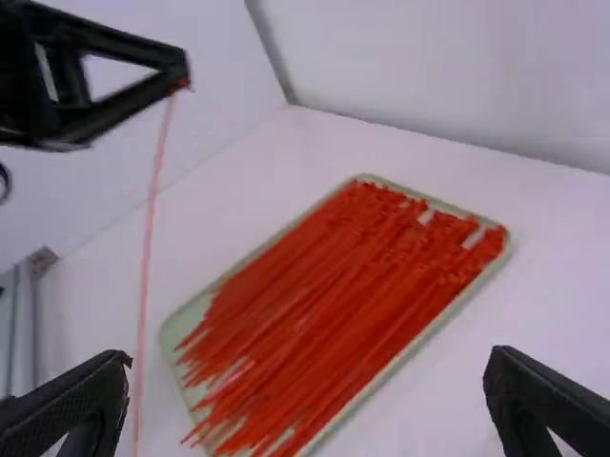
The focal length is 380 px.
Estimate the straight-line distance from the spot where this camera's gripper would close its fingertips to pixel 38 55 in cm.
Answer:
18.8

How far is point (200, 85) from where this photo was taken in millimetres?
781

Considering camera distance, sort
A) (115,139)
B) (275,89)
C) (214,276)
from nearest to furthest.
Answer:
(214,276) → (115,139) → (275,89)

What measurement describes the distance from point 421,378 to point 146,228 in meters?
0.580

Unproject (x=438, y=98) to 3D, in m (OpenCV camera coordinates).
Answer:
(0.203, -0.206, 0.568)

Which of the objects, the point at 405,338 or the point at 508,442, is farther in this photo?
the point at 405,338

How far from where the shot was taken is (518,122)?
486 millimetres

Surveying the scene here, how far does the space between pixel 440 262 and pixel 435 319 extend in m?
0.068

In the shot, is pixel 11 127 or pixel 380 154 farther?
pixel 380 154

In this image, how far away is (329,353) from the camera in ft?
1.199

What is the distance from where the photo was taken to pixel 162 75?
8.18 inches

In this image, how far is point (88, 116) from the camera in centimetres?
18.9

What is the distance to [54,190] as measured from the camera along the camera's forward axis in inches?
27.80

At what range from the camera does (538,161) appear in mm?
472

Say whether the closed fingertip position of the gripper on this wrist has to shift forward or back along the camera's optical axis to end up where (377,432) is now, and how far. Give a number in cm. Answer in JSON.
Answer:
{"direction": "forward", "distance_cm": 21.3}

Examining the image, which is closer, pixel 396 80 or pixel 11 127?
pixel 11 127

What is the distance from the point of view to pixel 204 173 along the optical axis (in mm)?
799

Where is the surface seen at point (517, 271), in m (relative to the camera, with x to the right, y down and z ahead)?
(0.209, 0.039, 0.368)

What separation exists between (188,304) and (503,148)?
0.491 meters

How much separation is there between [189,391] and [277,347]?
111 millimetres

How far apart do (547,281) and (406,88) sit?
0.388 m

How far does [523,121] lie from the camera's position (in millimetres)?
481

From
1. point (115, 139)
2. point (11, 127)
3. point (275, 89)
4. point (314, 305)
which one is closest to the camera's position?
point (11, 127)

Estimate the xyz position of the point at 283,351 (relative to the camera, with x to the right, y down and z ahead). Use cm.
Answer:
(-2.4, 12.4, 38.9)

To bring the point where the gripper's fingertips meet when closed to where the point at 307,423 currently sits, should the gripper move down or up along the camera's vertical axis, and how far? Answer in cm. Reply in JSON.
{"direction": "down", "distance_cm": 13.2}

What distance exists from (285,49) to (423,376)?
2.414ft

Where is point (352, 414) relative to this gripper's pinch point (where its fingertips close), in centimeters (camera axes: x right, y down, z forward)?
(4.0, 12.5, 23.2)
